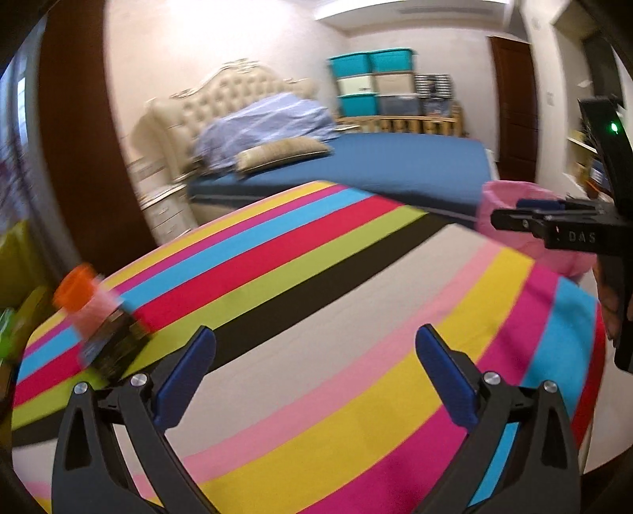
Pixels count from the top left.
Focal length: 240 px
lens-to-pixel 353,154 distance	130.5cm
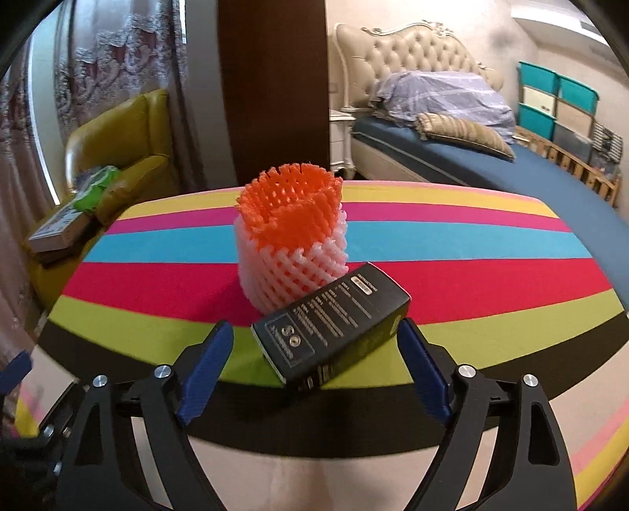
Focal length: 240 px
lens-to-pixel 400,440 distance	10.0cm
